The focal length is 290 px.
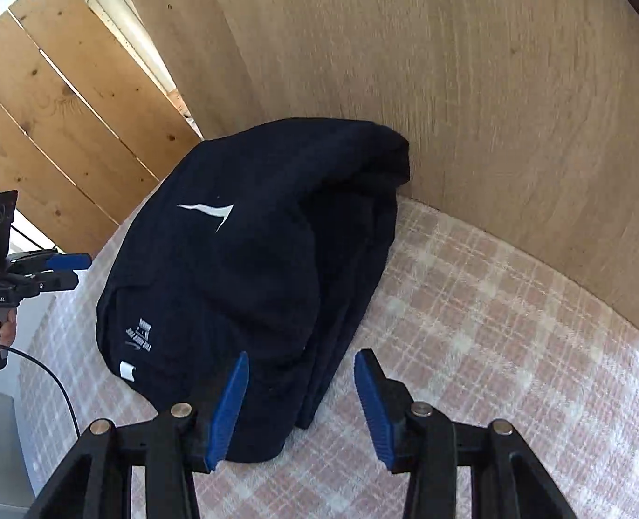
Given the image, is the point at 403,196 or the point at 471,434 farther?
the point at 403,196

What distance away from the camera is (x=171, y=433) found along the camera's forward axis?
0.058 m

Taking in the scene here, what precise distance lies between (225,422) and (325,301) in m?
0.106

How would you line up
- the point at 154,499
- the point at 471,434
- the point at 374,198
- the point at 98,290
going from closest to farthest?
the point at 154,499, the point at 471,434, the point at 374,198, the point at 98,290

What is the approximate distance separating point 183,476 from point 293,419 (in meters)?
0.108

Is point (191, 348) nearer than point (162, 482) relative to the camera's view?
No

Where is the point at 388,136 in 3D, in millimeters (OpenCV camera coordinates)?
(45, -80, 170)

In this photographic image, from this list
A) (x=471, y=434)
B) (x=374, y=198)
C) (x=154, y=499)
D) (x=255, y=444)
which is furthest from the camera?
(x=374, y=198)

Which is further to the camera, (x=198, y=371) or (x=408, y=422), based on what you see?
(x=198, y=371)

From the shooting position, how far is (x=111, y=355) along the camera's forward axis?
204 millimetres

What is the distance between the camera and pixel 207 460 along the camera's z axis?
56 millimetres

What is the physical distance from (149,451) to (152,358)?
0.157 meters

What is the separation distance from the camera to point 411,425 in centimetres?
6.9

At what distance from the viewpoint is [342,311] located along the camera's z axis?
0.170 meters

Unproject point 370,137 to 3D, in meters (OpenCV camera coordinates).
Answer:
(0.033, -0.077, 0.168)

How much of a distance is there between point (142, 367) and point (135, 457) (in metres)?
0.155

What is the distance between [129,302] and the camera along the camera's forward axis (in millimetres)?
213

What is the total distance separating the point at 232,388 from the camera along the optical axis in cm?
8.5

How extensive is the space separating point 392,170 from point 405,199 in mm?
32

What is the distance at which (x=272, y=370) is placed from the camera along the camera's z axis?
15.2 centimetres

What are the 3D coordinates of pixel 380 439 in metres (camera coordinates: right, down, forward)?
(0.019, 0.053, 0.072)

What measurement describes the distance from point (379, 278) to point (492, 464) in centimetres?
14.1

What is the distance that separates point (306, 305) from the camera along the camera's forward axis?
16.0 cm
